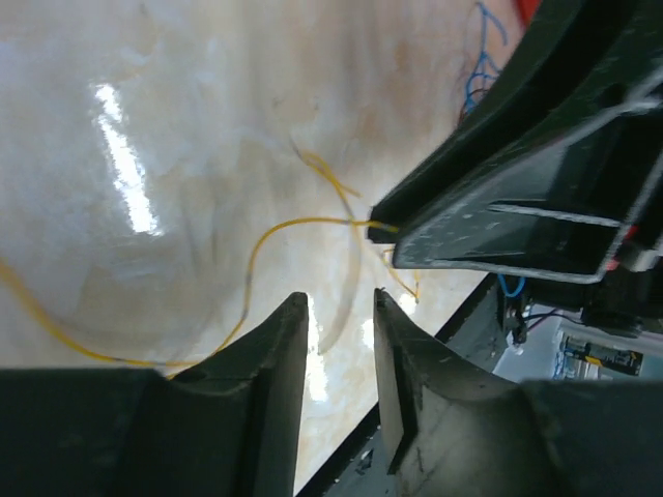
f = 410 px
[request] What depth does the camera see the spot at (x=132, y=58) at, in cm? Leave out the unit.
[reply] 11.3
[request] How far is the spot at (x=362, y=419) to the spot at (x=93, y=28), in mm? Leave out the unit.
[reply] 243
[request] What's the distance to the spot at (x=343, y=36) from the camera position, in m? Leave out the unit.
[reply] 0.179
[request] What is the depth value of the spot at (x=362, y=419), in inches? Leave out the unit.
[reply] 10.3
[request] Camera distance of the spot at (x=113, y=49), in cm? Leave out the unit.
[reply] 10.9
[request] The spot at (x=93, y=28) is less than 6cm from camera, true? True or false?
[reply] False
